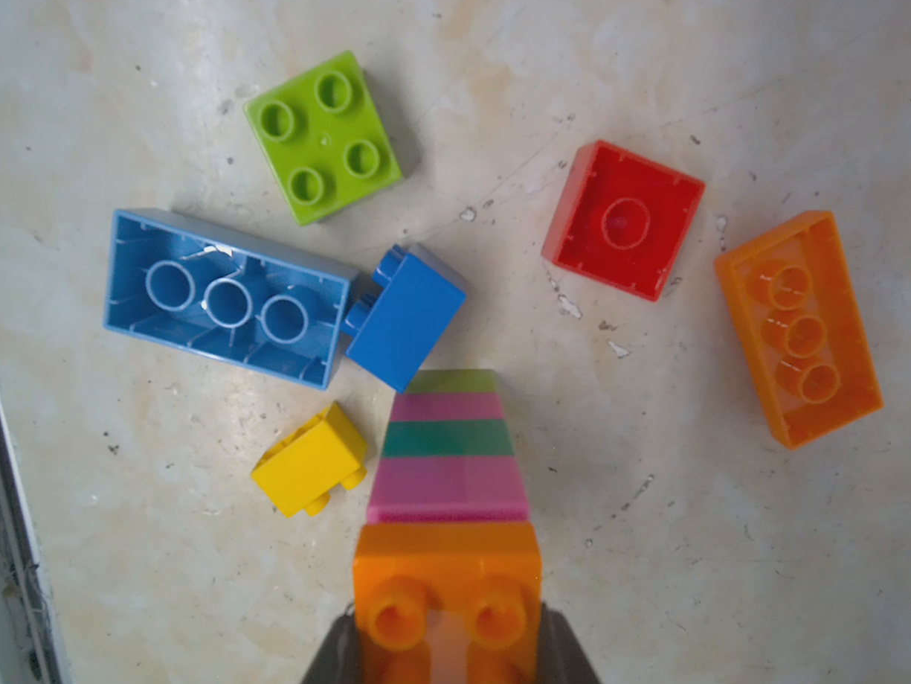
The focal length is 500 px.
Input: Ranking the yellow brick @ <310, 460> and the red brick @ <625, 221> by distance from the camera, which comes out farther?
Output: the yellow brick
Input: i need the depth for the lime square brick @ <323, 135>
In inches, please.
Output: about 5.2 in
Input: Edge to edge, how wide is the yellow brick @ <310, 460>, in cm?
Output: about 2.1 cm
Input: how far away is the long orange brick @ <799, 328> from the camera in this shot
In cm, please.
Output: about 15.9 cm
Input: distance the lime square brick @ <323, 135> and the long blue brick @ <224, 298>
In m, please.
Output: about 0.052 m
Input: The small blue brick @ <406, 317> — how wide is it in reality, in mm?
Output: about 19 mm
